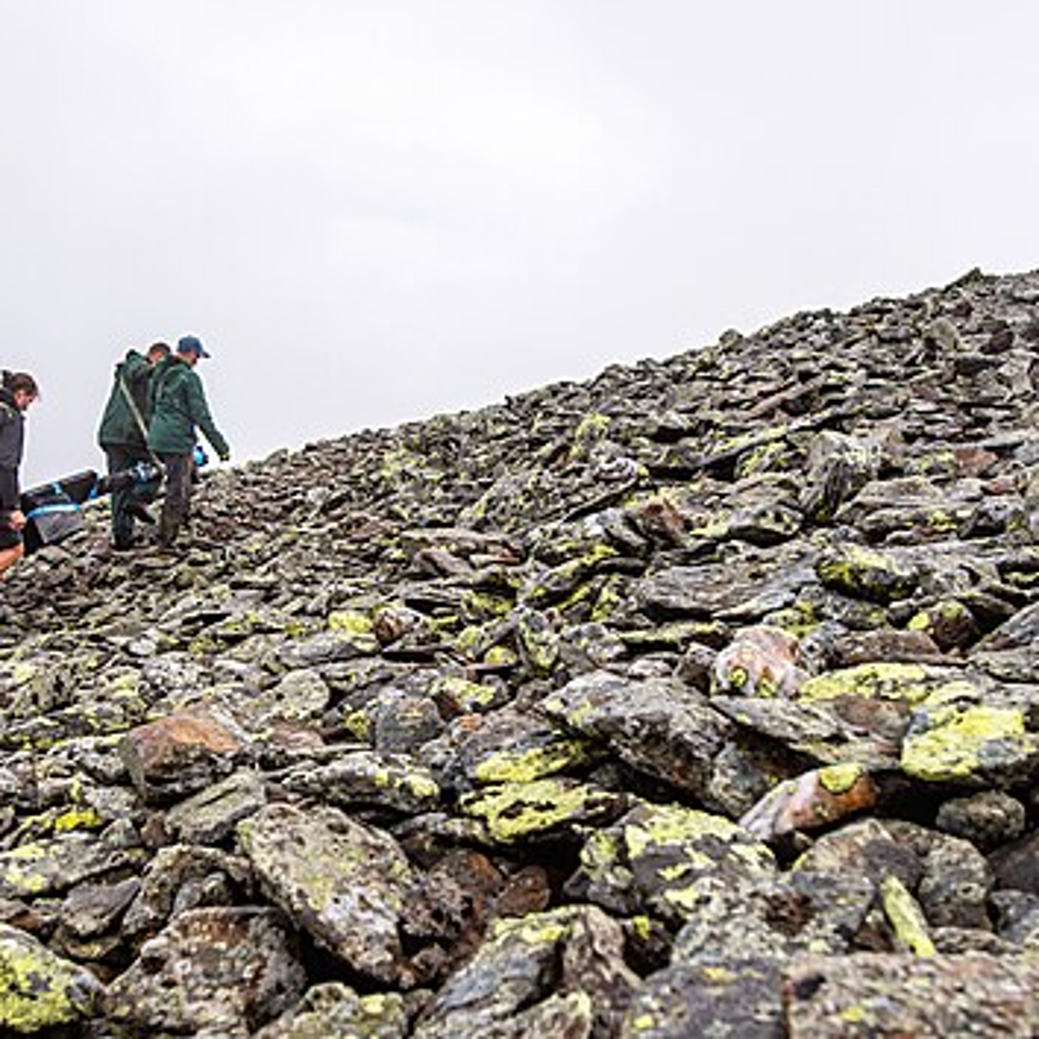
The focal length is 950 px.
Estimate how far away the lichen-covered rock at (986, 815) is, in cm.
343.2
